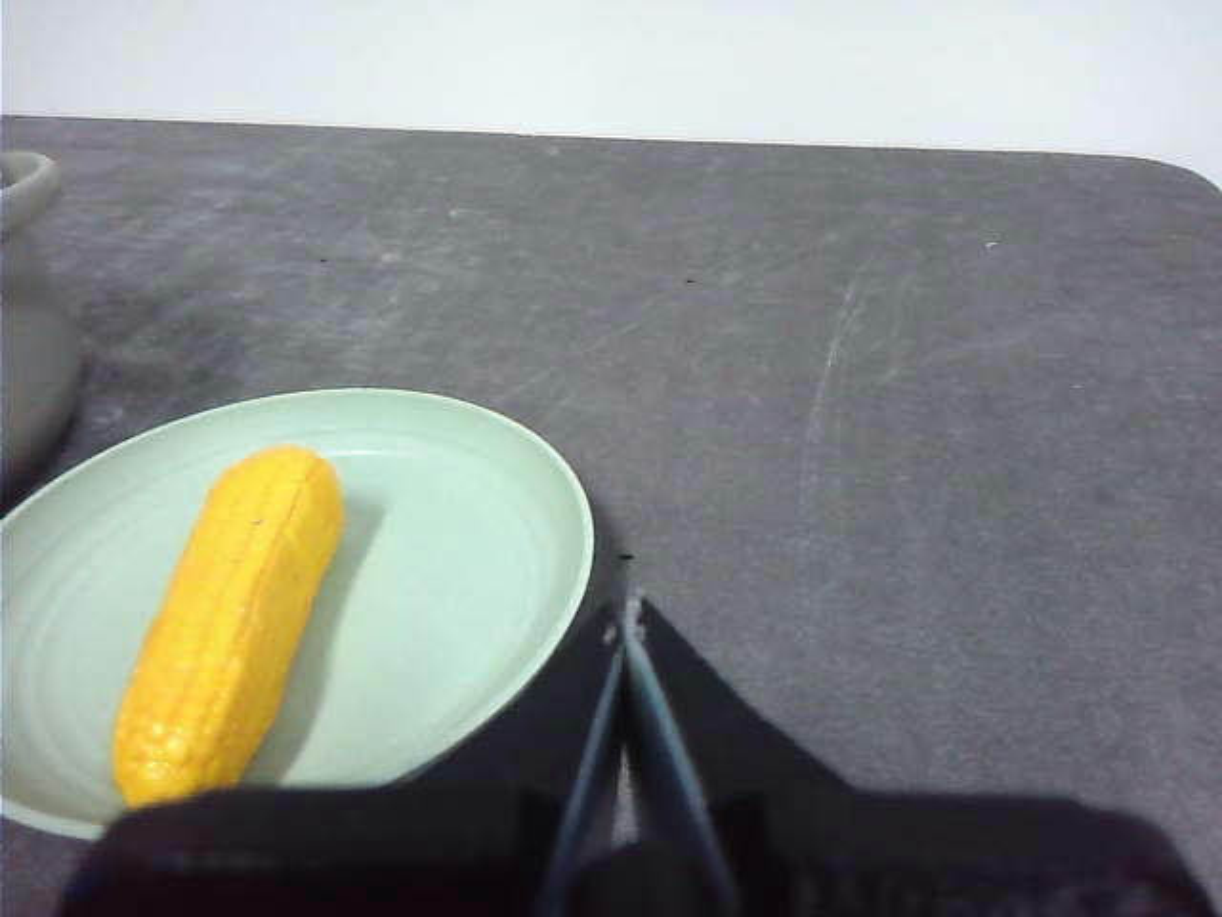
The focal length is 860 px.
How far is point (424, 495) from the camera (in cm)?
33.5
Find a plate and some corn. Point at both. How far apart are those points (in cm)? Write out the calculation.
Plate: pixel (455, 581), depth ≈ 29.9 cm
Corn: pixel (205, 688), depth ≈ 22.2 cm
Offset in the image plane ≈ 5.1 cm
Depth offset = 29.9 − 22.2 = 7.7 cm
Straight-line distance = √(offset in the image plane² + depth offset²) = √(5.1² + 7.7²) = 9.2 cm
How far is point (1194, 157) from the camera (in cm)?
70.1
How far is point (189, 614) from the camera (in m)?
0.239
